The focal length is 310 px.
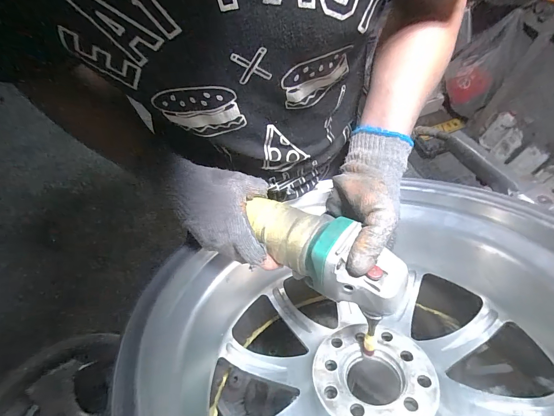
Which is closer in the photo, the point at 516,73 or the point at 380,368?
the point at 380,368

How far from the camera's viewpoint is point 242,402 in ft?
2.48

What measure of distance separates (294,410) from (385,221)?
0.26m

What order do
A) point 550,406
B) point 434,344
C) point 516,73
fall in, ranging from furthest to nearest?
point 516,73
point 434,344
point 550,406

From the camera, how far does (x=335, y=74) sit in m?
0.30

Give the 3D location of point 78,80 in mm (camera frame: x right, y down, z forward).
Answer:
(-228, -147, 356)

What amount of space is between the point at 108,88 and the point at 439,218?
0.48m

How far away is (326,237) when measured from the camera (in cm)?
30.8

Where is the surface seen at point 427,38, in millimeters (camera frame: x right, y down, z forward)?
(165, -186, 339)

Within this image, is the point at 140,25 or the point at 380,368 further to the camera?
the point at 380,368

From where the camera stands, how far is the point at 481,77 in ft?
4.25

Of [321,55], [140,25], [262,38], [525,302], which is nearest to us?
[140,25]

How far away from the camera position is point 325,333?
46.8cm

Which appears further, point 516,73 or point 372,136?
point 516,73

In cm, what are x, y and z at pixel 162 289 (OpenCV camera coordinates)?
(-13.0, 9.2, 35.1)

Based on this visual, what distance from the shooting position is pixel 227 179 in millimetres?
356

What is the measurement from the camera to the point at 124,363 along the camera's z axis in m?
0.27

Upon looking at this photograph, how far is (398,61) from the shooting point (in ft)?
1.13

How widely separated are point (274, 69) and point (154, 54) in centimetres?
9.7

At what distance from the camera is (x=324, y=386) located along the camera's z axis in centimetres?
37.0

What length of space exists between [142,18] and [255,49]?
8.4 cm

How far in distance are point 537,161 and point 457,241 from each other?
3.832 ft

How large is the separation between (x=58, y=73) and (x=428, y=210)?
51.0cm
